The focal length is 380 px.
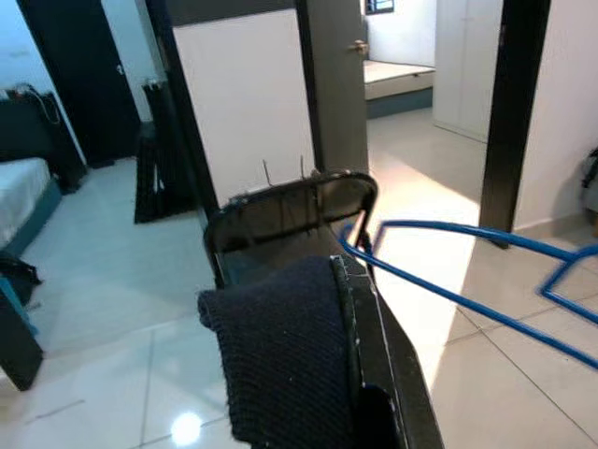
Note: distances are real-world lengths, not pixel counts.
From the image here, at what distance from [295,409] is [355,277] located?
0.032 meters

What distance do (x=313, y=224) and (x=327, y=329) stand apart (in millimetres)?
864

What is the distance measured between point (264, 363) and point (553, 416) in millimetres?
1174

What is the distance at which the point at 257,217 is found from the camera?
86.0 centimetres

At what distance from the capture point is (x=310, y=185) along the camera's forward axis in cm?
83.3

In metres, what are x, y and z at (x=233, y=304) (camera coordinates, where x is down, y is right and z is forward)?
(0.019, -0.016, 0.088)

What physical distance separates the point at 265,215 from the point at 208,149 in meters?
0.398

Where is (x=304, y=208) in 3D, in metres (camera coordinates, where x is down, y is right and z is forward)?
(-0.036, 0.004, 0.880)

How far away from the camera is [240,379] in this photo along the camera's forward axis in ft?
0.241

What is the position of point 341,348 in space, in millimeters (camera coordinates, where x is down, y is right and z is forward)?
(25, 8, 76)

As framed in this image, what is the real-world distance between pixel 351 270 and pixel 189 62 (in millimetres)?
1091

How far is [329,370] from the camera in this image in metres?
0.073

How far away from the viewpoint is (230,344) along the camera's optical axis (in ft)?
0.257

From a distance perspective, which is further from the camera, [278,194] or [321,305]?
[278,194]

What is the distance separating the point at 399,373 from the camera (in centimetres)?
6.9

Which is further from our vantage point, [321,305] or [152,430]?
[152,430]

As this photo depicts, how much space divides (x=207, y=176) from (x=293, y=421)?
3.785 ft

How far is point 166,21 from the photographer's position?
977 mm

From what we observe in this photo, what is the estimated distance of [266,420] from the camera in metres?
0.069

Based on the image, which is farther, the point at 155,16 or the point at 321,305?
the point at 155,16

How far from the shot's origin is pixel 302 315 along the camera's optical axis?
0.082 metres
